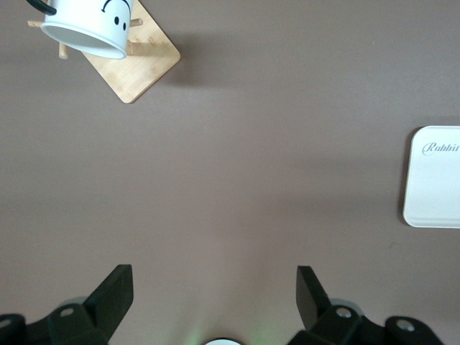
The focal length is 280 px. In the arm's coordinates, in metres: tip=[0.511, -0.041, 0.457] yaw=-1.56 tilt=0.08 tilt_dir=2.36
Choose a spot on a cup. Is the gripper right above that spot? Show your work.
Cup: pixel (90, 24)
Where the gripper would land: (240, 173)
Gap right in the picture ~ -0.155 m
Gap up in the picture ~ 0.210 m
Picture right, in the arm's axes = (cos(yaw), sin(yaw)) = (cos(-1.56), sin(-1.56)) = (0.011, -1.000)
Picture up, in the arm's axes = (-sin(yaw), cos(yaw)) = (1.000, 0.011)
Move = gap right * picture right + gap up * picture up = -0.155 * (0.011, -1.000) + 0.210 * (1.000, 0.011) = (0.208, 0.157) m
New position = tip + move = (0.511, -0.041) + (0.208, 0.157) = (0.719, 0.116) m
Distance to move = sqrt(0.208**2 + 0.157**2) = 0.261 m
Lined up (within 0.02 m)? 0.261 >= 0.02, so no
